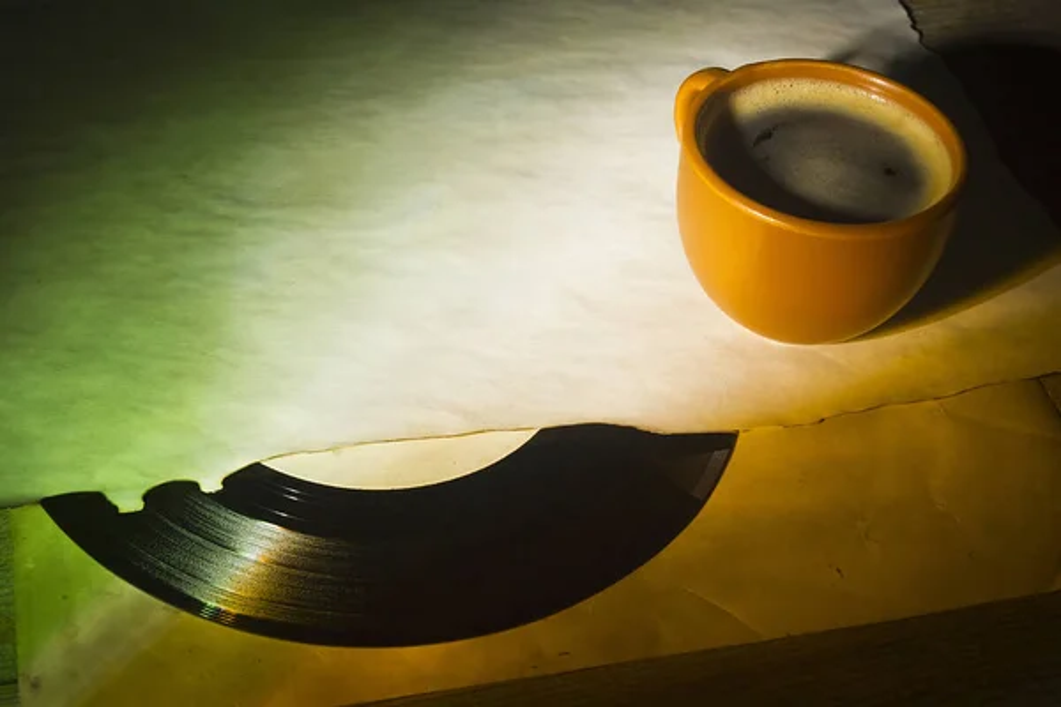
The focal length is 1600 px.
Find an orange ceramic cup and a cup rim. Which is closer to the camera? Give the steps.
Orange ceramic cup: pixel (794, 248), depth ~ 52.5 cm
Cup rim: pixel (837, 76), depth ~ 58.1 cm
Comparison: 52.5 < 58.1
Closer to the camera: orange ceramic cup
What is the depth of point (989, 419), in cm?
57.6
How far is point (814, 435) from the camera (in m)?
0.572
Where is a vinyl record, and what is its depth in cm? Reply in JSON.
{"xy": [409, 541], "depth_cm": 53.6}
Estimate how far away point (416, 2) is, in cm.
75.6
